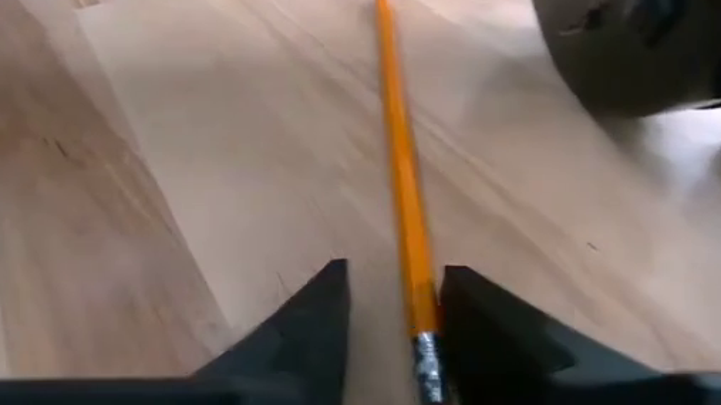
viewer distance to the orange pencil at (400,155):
103 millimeters.
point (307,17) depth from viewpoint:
144 millimeters.
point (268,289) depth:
86 millimeters.
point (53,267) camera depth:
88 millimeters.
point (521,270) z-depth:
87 millimeters.
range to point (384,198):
97 millimeters.
